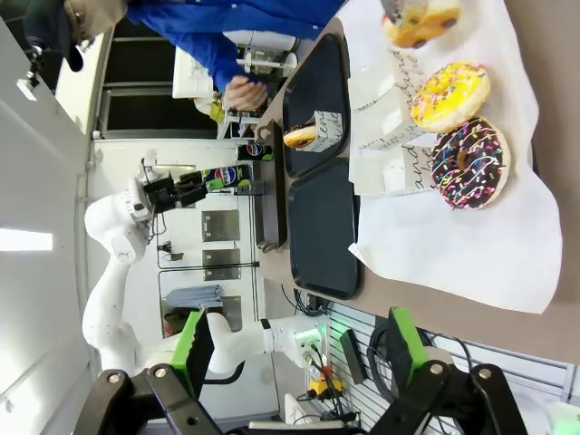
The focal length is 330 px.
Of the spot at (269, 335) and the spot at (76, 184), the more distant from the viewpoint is the spot at (76, 184).
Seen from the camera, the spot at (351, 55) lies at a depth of 49.3 cm.
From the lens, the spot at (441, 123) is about 26.6 cm away.
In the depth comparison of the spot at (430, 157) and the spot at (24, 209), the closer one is the spot at (430, 157).
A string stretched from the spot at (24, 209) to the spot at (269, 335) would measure 260.7 cm.
